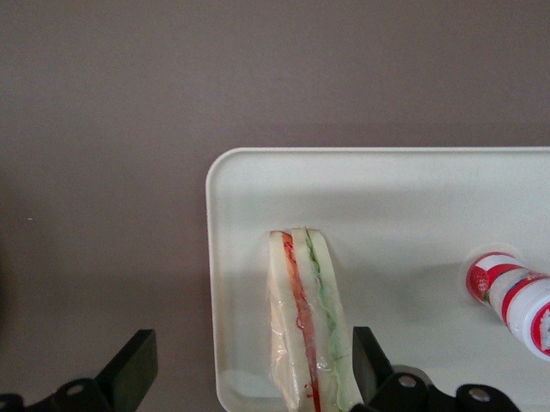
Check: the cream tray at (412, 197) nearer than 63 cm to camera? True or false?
True.
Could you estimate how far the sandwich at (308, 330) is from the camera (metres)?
The sandwich at (308, 330) sits about 0.242 m away.
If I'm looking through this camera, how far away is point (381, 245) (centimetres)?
29.7 cm, roughly.
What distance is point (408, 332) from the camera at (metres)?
About 0.311 m from the camera.
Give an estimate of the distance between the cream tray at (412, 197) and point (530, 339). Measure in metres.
Approximately 0.128 m.
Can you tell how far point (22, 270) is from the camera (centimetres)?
Around 32.0 cm.
